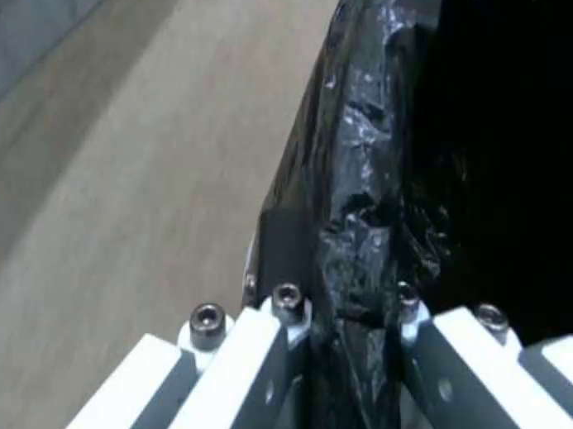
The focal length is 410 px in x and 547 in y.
**Question:** the depth at the spot at pixel column 49, row 58, in meters? No need to be exact.
**Answer:** 0.52 m

**Question:** At what distance from the camera does the spot at pixel column 115, row 77 appear, in meters? No need to be exact.
**Answer:** 0.54 m

**Question:** what is distance of the spot at pixel column 236, row 205 to the camera
Use meters. No need to be exact.
**Answer:** 0.50 m

**Question:** Compute the depth of the spot at pixel column 261, row 30 in camera coordinates. Use meters. No need to be exact.
**Answer:** 0.60 m

**Question:** What's the distance from my viewpoint to the spot at pixel column 100, row 324, in meters? No need to be exact.
**Answer:** 0.43 m

**Question:** how far away is the spot at pixel column 145, row 54 from the camera in this shot
Use meters. No need to be exact.
**Answer:** 0.57 m

**Question:** How far does the spot at pixel column 100, row 324 sit from the spot at pixel column 236, row 205, in meters? No need to be exact.
**Answer:** 0.18 m

